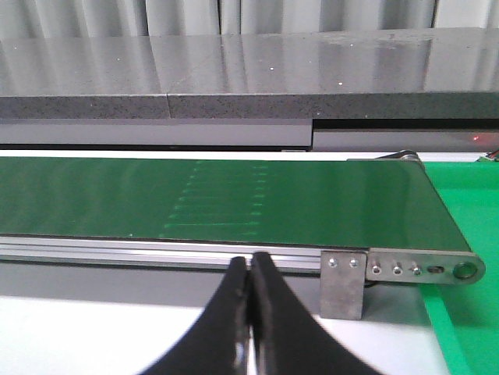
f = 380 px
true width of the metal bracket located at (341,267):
3.2 cm
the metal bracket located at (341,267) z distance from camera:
28.3 cm
